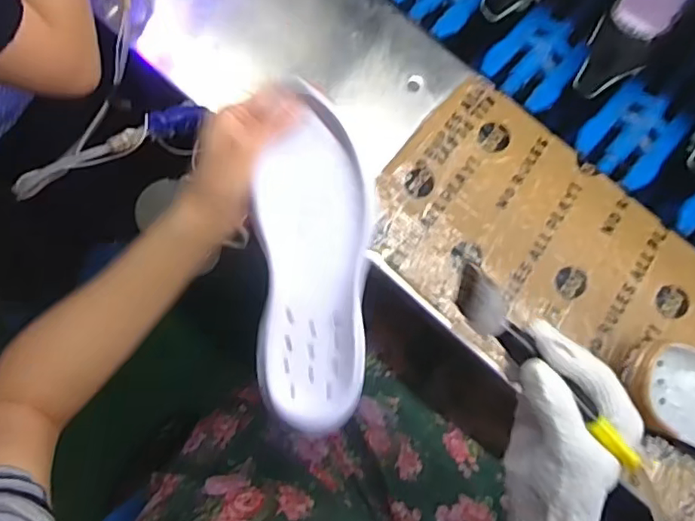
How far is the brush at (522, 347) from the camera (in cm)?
37.5
